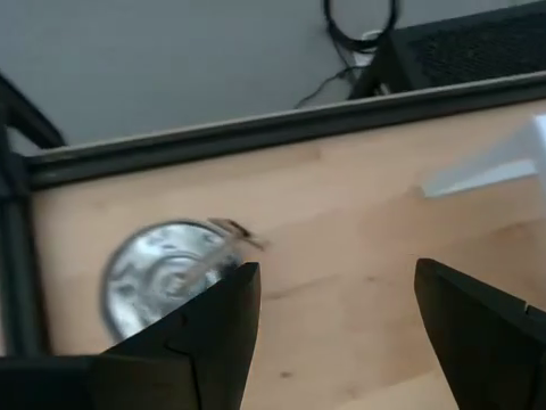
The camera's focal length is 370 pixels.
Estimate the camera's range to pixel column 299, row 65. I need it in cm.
126.2 cm
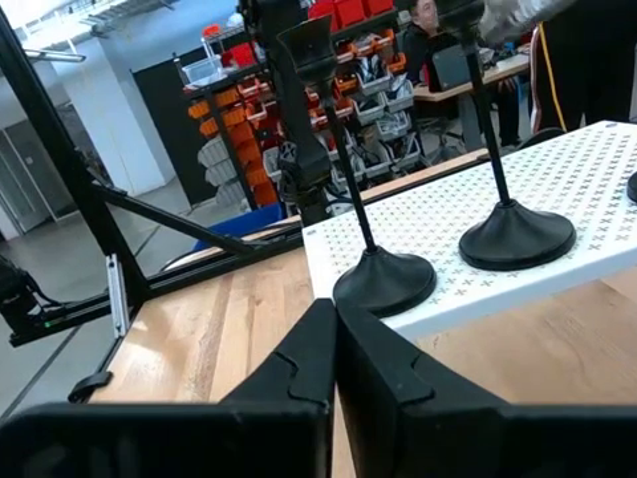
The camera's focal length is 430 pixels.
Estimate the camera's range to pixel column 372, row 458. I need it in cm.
7.3 cm
